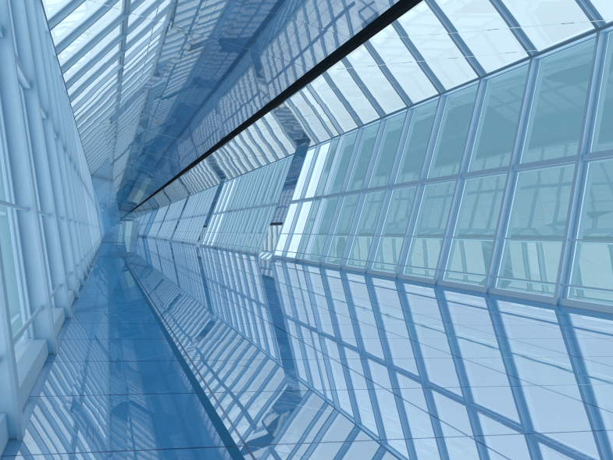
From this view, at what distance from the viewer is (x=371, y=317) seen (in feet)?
26.2

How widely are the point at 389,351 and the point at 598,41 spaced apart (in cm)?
806

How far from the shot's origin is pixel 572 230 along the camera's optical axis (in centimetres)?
1084

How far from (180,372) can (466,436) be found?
1.87m

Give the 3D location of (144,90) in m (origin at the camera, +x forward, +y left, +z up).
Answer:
(15.77, 3.92, 3.26)

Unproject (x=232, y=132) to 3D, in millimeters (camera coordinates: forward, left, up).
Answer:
(19557, 2186, 2783)

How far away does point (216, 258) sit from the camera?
24472mm

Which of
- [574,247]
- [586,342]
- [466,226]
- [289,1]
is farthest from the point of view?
[466,226]

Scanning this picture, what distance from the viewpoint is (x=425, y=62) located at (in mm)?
11774

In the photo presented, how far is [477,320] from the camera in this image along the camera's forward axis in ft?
26.6

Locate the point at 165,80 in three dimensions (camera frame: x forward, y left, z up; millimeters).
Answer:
(14226, 3087, 3169)

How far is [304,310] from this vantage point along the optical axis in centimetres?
845

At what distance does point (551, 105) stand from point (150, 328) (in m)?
41.5

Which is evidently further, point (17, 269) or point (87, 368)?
point (17, 269)

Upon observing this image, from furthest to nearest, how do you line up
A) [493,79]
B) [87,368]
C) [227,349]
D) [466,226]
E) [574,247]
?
[493,79], [466,226], [574,247], [227,349], [87,368]

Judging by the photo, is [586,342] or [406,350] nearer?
[406,350]

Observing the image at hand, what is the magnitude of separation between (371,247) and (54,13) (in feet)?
34.1

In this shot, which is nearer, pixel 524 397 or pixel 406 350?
pixel 524 397

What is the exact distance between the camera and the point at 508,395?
167 inches

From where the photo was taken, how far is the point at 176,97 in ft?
51.7

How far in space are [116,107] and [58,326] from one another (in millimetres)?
13982

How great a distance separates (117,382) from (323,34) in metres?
6.32

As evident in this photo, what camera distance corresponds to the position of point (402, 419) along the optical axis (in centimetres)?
361
